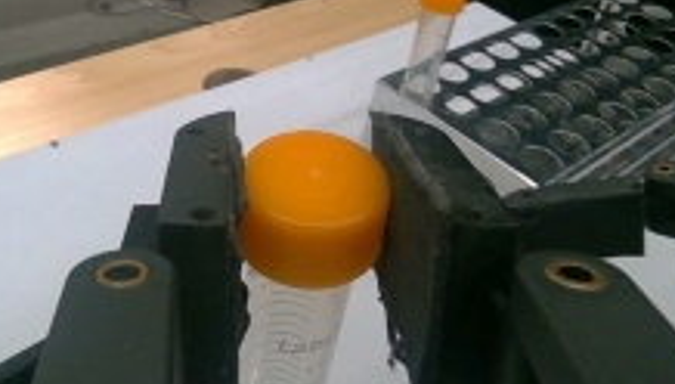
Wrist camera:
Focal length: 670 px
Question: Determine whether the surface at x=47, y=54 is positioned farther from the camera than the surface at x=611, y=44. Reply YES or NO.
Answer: YES

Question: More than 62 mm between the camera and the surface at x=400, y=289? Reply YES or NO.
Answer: YES

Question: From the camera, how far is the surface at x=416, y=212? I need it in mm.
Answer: 89

